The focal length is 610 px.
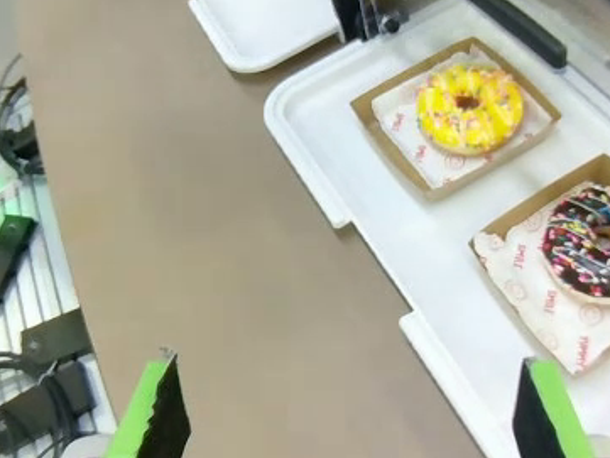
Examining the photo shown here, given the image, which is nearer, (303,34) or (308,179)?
(308,179)

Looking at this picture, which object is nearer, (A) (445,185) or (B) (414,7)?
(A) (445,185)

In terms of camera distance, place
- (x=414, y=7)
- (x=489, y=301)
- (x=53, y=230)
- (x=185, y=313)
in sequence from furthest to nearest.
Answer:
(x=53, y=230) > (x=414, y=7) > (x=185, y=313) > (x=489, y=301)

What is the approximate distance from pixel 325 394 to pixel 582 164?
0.888 ft

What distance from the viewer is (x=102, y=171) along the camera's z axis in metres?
0.639

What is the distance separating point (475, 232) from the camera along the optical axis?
48.2 cm

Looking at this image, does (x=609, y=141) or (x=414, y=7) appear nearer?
(x=609, y=141)

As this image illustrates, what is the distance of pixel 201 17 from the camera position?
69.5 cm

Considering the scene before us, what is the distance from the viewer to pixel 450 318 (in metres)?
0.453

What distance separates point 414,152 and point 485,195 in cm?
7.7

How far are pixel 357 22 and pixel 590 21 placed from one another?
11.62 inches

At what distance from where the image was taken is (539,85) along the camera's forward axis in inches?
21.04

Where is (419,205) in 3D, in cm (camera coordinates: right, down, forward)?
(9.7, -2.0, 51.0)

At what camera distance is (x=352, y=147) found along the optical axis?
1.830ft

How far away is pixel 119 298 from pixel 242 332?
0.434ft

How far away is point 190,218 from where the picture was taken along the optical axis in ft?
1.886

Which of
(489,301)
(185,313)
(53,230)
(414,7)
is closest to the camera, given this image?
(489,301)

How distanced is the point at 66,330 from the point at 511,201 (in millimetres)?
539

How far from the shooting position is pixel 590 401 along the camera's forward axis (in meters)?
0.389

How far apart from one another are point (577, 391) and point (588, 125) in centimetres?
24.1

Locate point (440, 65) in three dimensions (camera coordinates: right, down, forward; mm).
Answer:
(128, -155, 558)

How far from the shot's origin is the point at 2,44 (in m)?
2.333

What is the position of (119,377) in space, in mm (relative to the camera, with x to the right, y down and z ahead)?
(-162, 130, 508)
